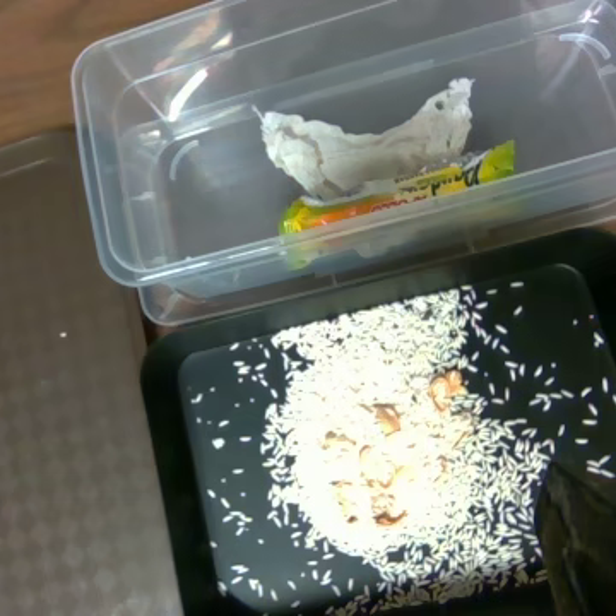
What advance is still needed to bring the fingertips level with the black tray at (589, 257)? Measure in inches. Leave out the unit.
8.7
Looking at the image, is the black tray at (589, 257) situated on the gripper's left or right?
right
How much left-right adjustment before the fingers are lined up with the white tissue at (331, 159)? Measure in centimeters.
right by 4.3
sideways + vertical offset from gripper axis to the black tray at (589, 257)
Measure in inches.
right by 7.3, down by 1.3
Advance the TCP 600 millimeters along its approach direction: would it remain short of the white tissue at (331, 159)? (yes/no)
No.
